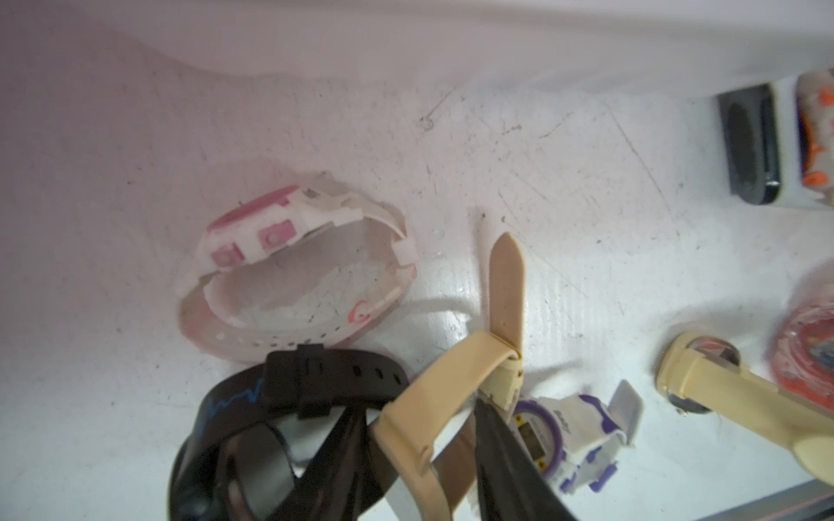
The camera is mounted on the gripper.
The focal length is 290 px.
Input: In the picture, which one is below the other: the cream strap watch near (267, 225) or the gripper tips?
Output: the gripper tips
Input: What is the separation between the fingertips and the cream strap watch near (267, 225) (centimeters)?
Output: 7.2 cm
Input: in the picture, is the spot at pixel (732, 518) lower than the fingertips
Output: yes
